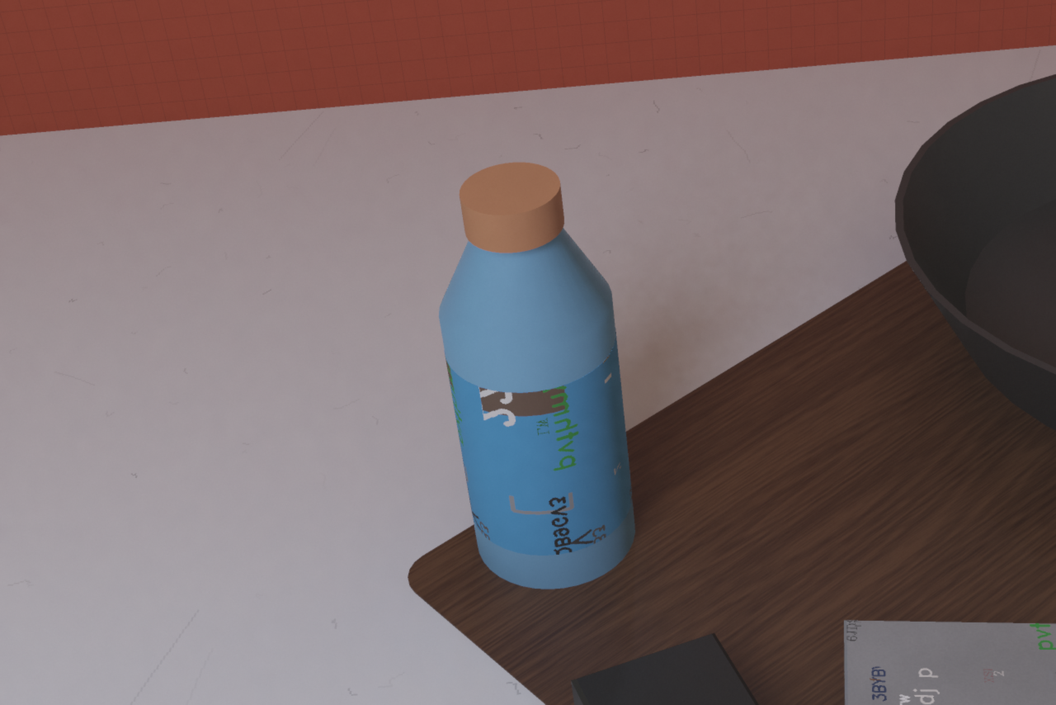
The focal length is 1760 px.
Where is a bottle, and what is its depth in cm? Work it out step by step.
Pixel: (536, 386)
Edges: (450, 384), (619, 366)
Apparent span = sqrt((619 - 450)**2 + (384 - 366)**2) = 170 px
True span ~ 5.3 cm
Depth = focal length * true span / apparent span = 1760 * 5.3 / 170 = 54.9 cm
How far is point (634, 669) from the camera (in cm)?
51.3
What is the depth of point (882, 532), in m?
0.583
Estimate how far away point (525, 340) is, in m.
0.522
